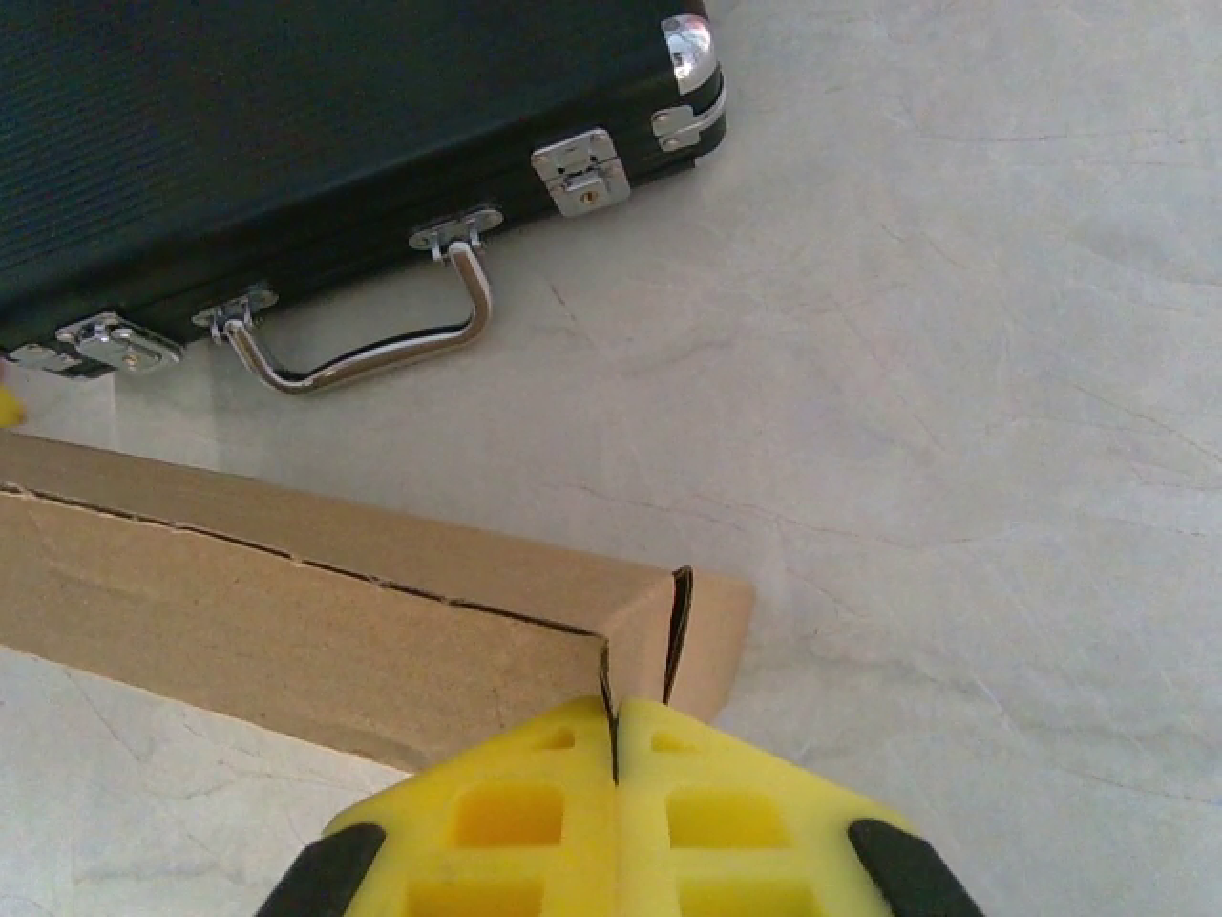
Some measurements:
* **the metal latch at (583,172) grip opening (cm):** 2.6
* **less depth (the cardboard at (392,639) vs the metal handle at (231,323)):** cardboard
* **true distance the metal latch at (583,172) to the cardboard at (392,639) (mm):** 193
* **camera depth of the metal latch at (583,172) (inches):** 10.0
